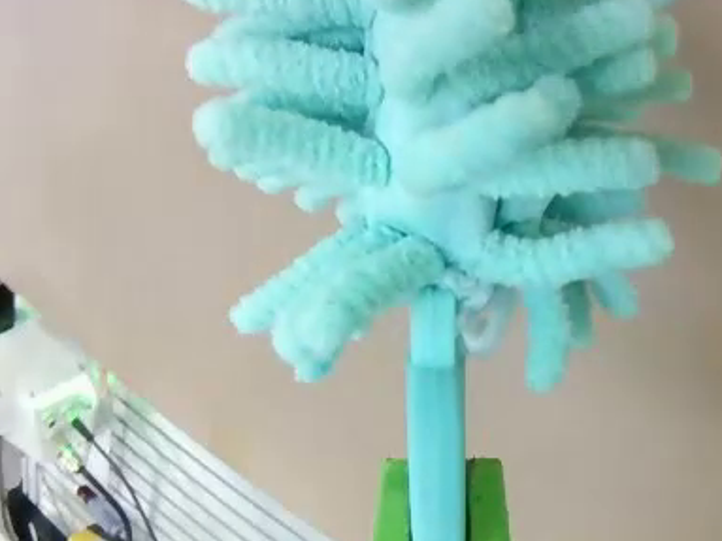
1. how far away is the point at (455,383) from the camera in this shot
11.8 centimeters
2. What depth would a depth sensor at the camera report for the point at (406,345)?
40.3 centimeters
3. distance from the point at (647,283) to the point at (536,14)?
24.0 centimeters
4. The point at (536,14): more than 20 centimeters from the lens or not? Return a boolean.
false
